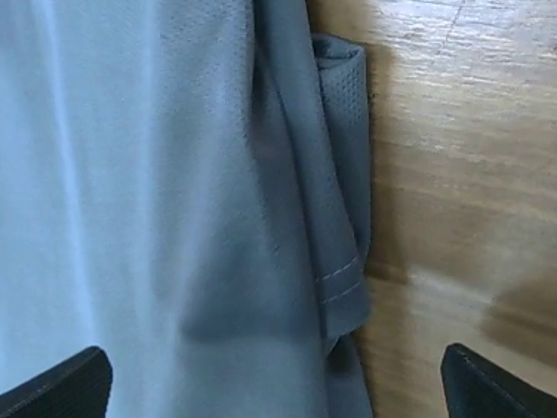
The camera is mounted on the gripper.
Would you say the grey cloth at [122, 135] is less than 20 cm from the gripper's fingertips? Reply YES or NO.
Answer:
YES
